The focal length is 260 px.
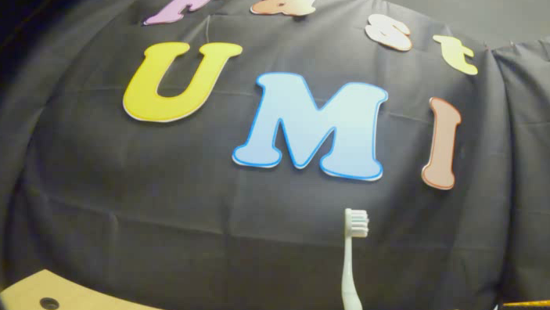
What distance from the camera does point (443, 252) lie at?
66.3 centimetres

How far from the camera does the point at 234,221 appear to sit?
2.101ft

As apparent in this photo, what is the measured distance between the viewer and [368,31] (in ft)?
2.922

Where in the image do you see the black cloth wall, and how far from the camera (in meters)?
(164, 219), 0.620 meters

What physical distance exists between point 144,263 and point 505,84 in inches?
67.92

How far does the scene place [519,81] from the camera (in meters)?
0.759

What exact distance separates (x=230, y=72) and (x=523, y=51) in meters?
1.437

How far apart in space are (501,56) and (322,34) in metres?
1.033

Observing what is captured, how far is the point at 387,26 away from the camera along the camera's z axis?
92.6 centimetres

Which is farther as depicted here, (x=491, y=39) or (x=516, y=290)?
(x=491, y=39)

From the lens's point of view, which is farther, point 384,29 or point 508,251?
point 384,29

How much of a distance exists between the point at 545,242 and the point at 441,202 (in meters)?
0.475

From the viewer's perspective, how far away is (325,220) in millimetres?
665

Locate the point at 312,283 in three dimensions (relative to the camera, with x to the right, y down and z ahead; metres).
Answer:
(0.087, 0.404, 0.608)

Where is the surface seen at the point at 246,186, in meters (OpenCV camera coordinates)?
(-0.077, 0.093, 0.669)

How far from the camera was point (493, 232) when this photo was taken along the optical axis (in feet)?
2.195

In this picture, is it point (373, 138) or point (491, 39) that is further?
point (491, 39)

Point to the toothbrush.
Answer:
(350, 288)

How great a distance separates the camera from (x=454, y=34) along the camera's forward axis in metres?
0.980
